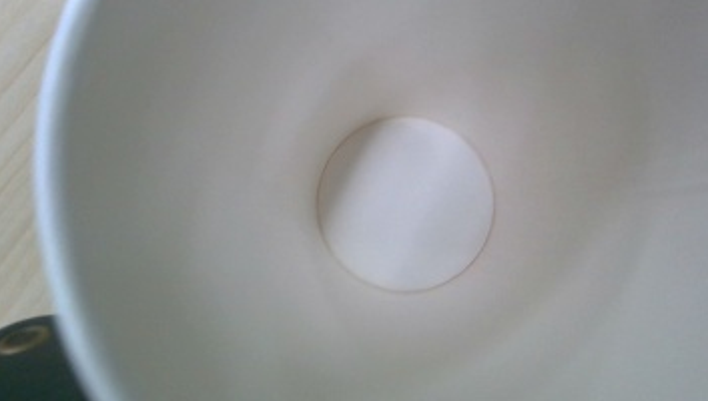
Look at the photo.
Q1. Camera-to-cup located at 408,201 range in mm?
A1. 149

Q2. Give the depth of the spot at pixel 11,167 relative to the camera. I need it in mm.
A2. 158

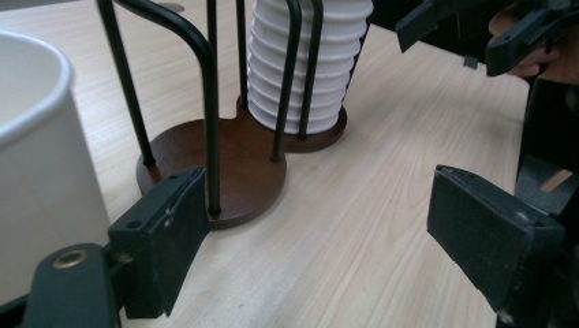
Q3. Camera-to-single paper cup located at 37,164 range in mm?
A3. 94

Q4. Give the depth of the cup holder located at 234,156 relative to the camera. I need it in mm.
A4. 228

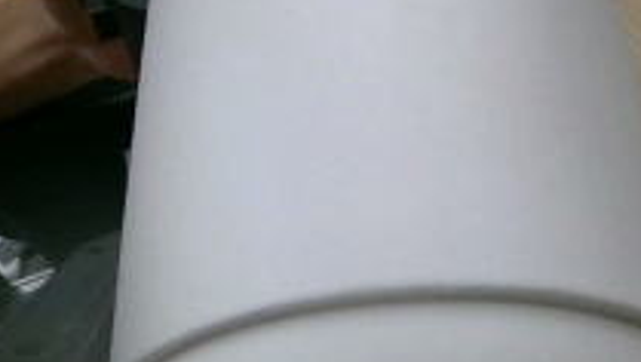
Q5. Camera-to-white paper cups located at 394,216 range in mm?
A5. 55

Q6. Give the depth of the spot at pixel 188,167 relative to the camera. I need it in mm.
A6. 65

